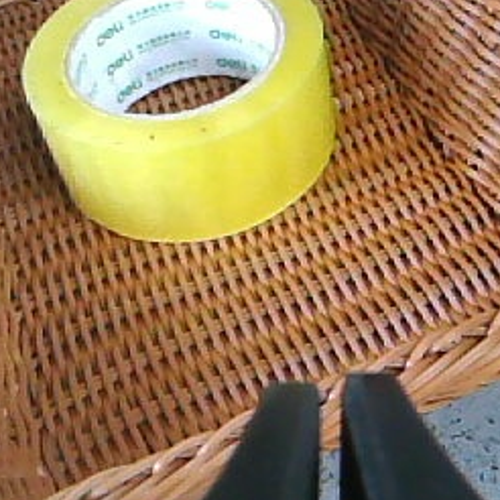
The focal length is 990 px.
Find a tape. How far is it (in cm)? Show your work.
Pixel: (210, 171)
Edges: (44, 136), (328, 65)
Apparent span = √((328 - 44)² + (136 - 65)²) = 293 px
Physical span ≈ 10.1 cm
Distance from the camera = focal length × physical span / apparent span = 990 × 10.1 / 293 = 34.1 cm
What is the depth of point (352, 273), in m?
0.341
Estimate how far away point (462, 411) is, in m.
0.314
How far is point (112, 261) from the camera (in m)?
0.359
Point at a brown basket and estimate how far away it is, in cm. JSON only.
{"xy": [51, 377], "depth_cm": 32.5}
